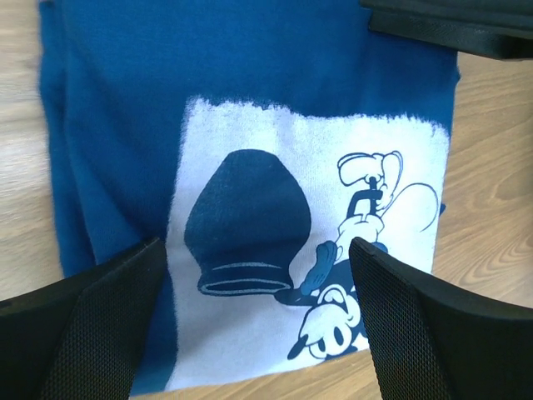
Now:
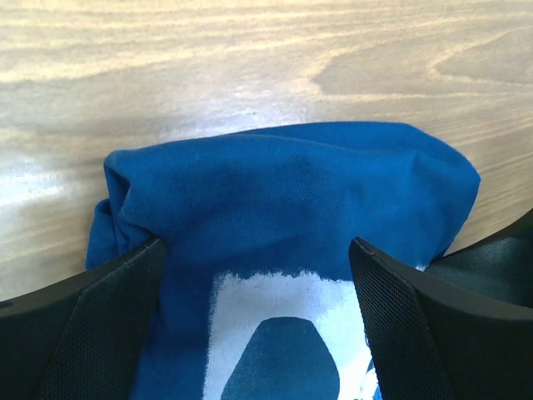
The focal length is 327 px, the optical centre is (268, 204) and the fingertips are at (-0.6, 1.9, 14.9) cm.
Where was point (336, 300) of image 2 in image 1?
[305, 134]
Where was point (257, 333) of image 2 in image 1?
[224, 166]
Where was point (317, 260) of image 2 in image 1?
[289, 94]
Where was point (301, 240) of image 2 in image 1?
[272, 72]
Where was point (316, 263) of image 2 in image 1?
[287, 98]
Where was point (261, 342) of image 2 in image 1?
[227, 175]
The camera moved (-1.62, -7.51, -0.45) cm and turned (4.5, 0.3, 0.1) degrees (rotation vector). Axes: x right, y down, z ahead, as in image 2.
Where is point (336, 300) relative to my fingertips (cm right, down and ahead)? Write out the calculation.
Match in image 1: (305, 134)
Lens distortion: small
Without the rotation = (305, 134) rotated by (-4.5, -0.3, -0.1) degrees = (303, 160)
Parallax in y = 160 - 300 = -140 px
Pixels from centre = 160 - 204 = -44 px
Depth = (focal length · move down - pixels from centre · move ahead) / parallax = (327 · (-7.51) - (-44) · (-0.45)) / (-140) = (-2455.77 - 19.8) / (-140) = -2475.57 / (-140) = 17.7 cm
Right of the camera = (x - centre x) · depth / focal length = (336 - 268) · 17.7 / 327 = 3.7 cm
Down from the camera = (y - centre y) · depth / focal length = (300 - 204) · 17.7 / 327 = 5.2 cm
From the fingertips = (right, down, depth) - fingertips = (3.7, 5.2, 17.7) - (-0.6, 1.9, 14.9) = (4.3, 3.3, 2.8) cm
Between the fingers? no
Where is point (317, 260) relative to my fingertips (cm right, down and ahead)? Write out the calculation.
Match in image 1: (289, 94)
Lens distortion: small
Without the rotation = (289, 94) rotated by (-4.5, -0.3, -0.1) degrees = (287, 122)
Parallax in y = 122 - 260 = -138 px
Pixels from centre = 122 - 204 = -82 px
Depth = (focal length · move down - pixels from centre · move ahead) / parallax = (327 · (-7.51) - (-82) · (-0.45)) / (-138) = (-2455.77 - 36.9) / (-138) = -2492.67 / (-138) = 18.1 cm
Right of the camera = (x - centre x) · depth / focal length = (317 - 268) · 18.1 / 327 = 2.7 cm
Down from the camera = (y - centre y) · depth / focal length = (260 - 204) · 18.1 / 327 = 3.1 cm
From the fingertips = (right, down, depth) - fingertips = (2.7, 3.1, 18.1) - (-0.6, 1.9, 14.9) = (3.3, 1.2, 3.2) cm
Between the fingers? no
